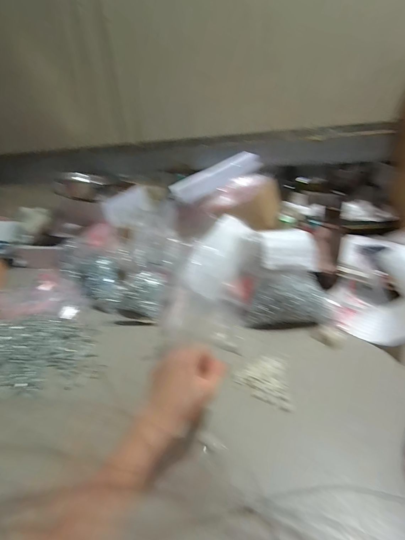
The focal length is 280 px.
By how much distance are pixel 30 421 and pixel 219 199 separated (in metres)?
0.662

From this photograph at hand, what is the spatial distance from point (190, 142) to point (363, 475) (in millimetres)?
997

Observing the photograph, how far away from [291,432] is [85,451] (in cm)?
33.0

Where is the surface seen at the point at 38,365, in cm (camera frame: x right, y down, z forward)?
(-32.7, 19.0, 55.3)

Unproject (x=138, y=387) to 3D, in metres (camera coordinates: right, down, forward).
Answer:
(-0.122, 0.223, 0.526)

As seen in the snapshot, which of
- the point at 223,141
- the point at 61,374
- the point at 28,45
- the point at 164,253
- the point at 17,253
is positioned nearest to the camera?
the point at 61,374

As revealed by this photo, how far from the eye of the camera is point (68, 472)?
1.423 ft

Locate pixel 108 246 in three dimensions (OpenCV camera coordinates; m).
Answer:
(-0.287, -0.074, 0.851)

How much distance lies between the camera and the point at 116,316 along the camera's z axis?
678 mm

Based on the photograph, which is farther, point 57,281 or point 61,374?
point 57,281

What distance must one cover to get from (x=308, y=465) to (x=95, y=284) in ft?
2.044

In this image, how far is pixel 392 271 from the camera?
0.613 m

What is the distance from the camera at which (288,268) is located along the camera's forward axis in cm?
60.2

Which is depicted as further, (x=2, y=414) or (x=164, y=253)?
(x=164, y=253)

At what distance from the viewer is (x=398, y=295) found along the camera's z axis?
0.598 meters

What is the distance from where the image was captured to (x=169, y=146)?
1.005m

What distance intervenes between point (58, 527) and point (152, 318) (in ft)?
1.229

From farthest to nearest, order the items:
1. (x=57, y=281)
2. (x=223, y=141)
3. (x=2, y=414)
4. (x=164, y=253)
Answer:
(x=223, y=141) > (x=57, y=281) > (x=164, y=253) > (x=2, y=414)

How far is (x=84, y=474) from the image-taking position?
0.433 metres

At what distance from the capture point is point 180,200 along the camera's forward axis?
798 mm

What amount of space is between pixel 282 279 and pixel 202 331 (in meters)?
0.214

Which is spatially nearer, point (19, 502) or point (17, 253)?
point (19, 502)

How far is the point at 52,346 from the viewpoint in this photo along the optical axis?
23.34 inches
